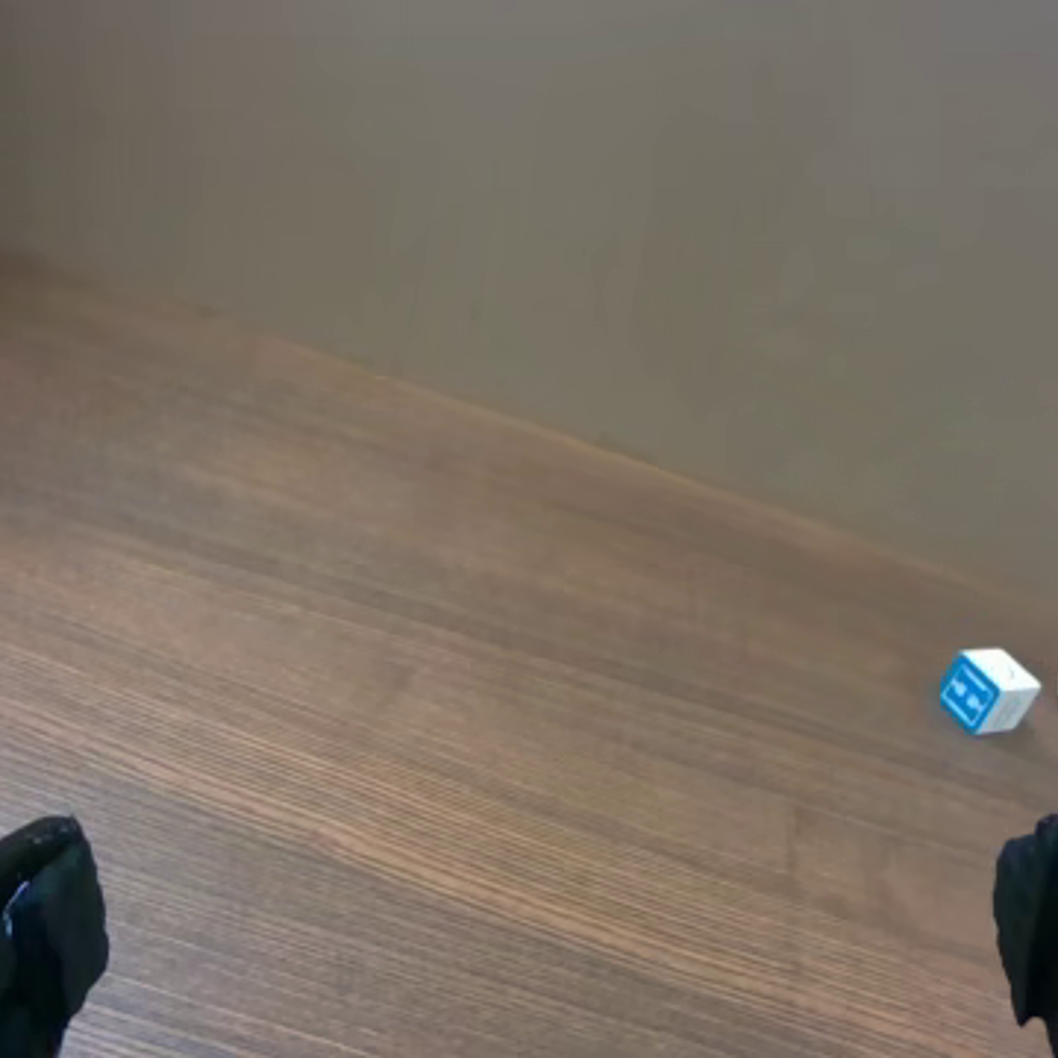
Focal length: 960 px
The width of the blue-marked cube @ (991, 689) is 4.2 cm.
